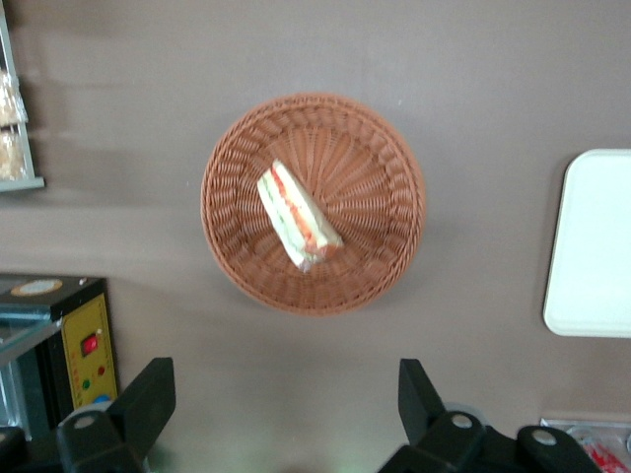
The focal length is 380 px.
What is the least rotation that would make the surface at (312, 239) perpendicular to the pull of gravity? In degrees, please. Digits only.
36

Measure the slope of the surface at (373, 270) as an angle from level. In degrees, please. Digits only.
54

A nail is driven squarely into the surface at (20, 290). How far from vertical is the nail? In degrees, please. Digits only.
88

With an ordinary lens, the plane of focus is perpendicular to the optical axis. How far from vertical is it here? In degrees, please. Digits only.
76

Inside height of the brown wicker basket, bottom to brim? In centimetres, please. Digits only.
4.7

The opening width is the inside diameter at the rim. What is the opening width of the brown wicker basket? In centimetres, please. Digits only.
27.4

